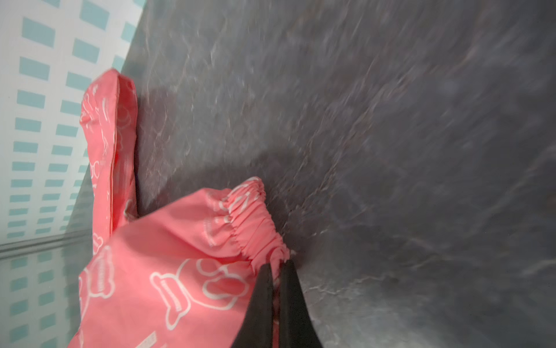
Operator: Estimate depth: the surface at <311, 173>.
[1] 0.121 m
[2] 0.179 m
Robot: 1
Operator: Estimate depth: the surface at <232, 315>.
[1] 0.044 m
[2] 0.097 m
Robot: 2
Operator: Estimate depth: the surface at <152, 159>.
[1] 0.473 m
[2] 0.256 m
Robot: 2
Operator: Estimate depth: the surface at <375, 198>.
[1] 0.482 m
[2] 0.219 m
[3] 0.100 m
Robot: 3
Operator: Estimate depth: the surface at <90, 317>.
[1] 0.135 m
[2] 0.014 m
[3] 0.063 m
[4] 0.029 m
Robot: 1
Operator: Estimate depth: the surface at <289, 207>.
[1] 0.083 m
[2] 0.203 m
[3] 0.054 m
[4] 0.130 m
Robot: 4
